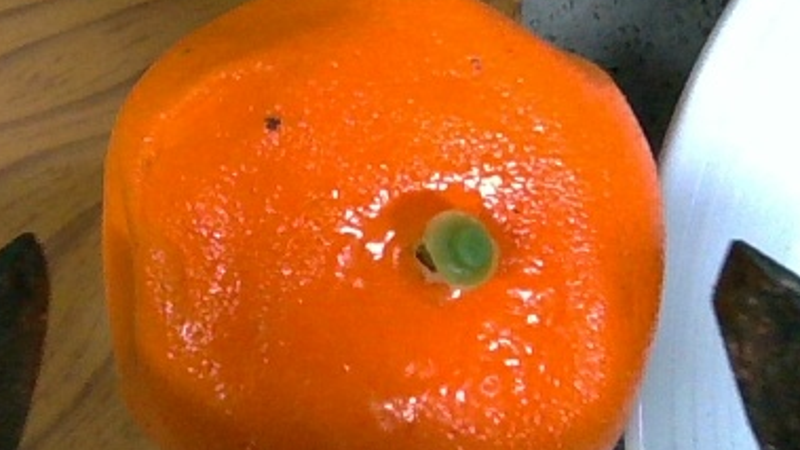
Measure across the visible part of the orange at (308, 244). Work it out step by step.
True size ≈ 6.4 cm
Edges: (104, 244), (661, 244)
Size in pixels = 661 − 104 = 557 px
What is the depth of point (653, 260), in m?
0.10
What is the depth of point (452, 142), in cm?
8.9
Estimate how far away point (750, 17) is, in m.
0.14
